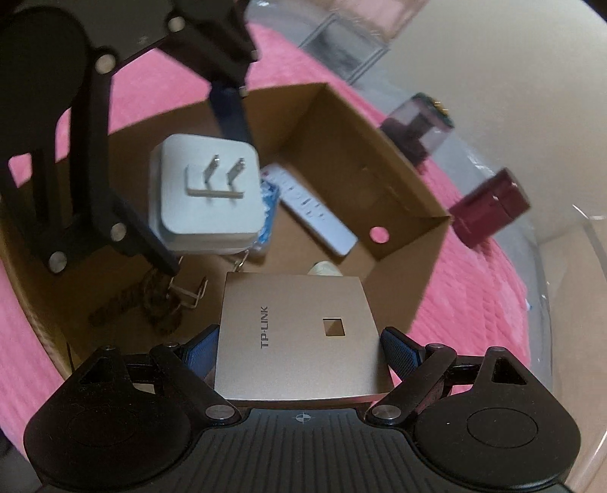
Prompt: Depth check: which is nearer the camera, the spot at column 515, row 346 or the TP-LINK panel located at column 295, row 334?
Response: The TP-LINK panel located at column 295, row 334.

Prompt: In terms of distance from the camera, does the spot at column 247, row 283 exceed the spot at column 404, row 121? Answer yes or no.
Response: No.

Prompt: distance camera the spot at column 165, row 152
Response: 11.0 cm.

Prompt: How far is the spot at column 150, row 80 from where the picture was taken?
Response: 32.1 cm.

Prompt: What is the depth value of the spot at column 318, row 157?
Response: 33.5 cm.

Prompt: How far are the spot at column 318, row 157 and the TP-LINK panel located at column 295, row 334 from each other?
Response: 26.5 cm.

Prompt: Guess how far the spot at column 348, row 71 is from the lens.
Response: 66.2 cm.

